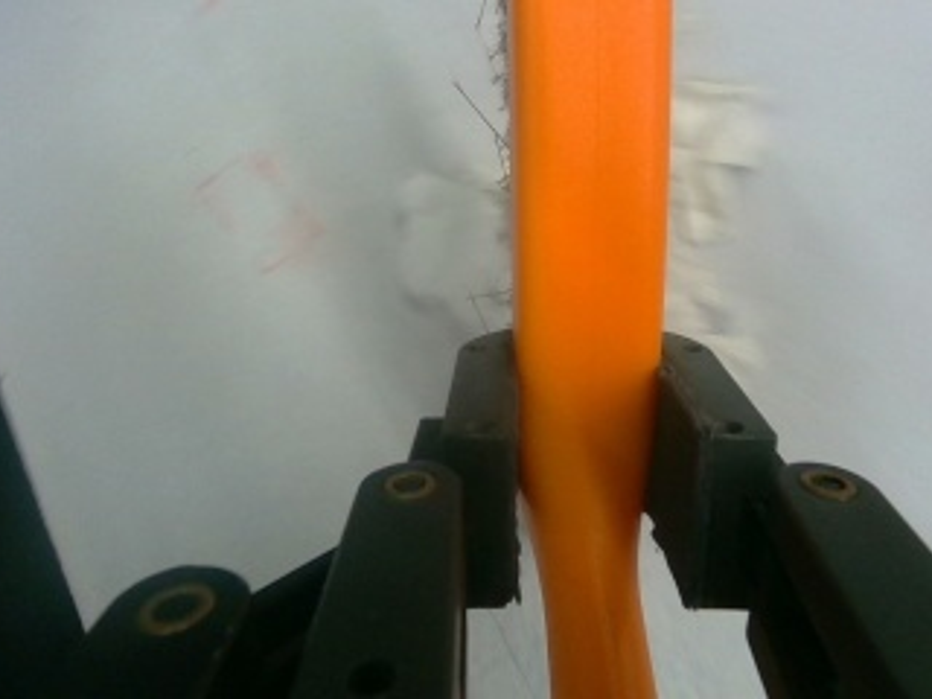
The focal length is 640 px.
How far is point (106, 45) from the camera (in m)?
0.238
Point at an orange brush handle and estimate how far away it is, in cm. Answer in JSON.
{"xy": [589, 48], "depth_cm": 8.1}
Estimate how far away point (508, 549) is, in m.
0.078
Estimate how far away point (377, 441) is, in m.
0.203
